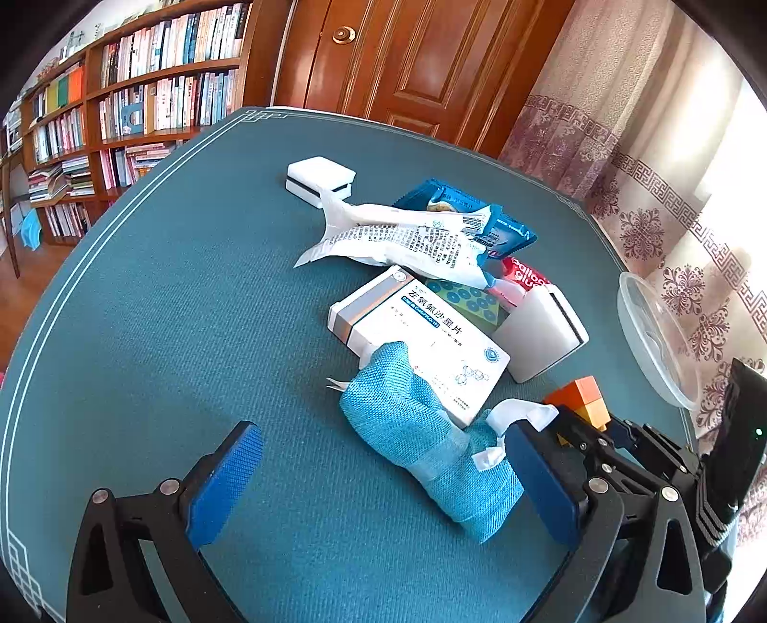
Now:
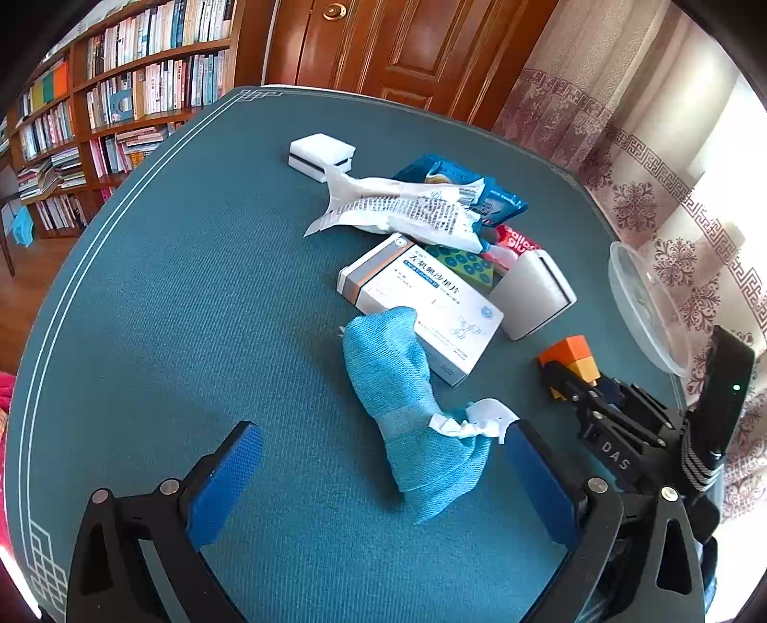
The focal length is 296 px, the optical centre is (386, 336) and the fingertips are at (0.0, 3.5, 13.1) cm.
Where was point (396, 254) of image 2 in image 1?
[394, 289]
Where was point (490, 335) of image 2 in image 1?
[494, 380]
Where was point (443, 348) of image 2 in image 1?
[442, 396]
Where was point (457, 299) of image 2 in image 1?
[459, 341]
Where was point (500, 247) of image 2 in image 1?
[507, 281]
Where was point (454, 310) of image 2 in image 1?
[455, 353]
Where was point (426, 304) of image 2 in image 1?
[424, 347]
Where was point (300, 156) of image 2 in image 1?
[297, 180]
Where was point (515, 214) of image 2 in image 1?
[523, 245]
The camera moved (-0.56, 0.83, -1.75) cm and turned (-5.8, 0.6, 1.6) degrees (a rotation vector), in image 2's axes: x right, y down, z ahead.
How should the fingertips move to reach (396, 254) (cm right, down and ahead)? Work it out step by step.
Same point in image 1: (394, 289)
Lens distortion: small
With the camera's turn undone = (394, 289) rotated by (5.8, -0.6, -1.6) degrees = (389, 258)
Parallax in x = 389 - 396 = -7 px, too small to triangulate
Depth by eye ~ 20.0 cm
Right of the camera ~ 0.7 cm
Down from the camera ~ -5.7 cm
Offset = (right, down, depth) - fingertips = (0.7, -5.7, 20.0) - (0.0, 3.5, 13.1) = (0.7, -9.2, 6.9) cm
Between the fingers? no
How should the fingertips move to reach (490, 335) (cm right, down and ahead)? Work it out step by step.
Same point in image 1: (494, 380)
Lens distortion: too large to triangulate
Depth by eye ~ 18.9 cm
Right of the camera ~ 6.9 cm
Down from the camera ~ -0.1 cm
Offset = (right, down, depth) - fingertips = (6.9, -0.1, 18.9) - (0.0, 3.5, 13.1) = (6.9, -3.6, 5.8) cm
Between the fingers? no
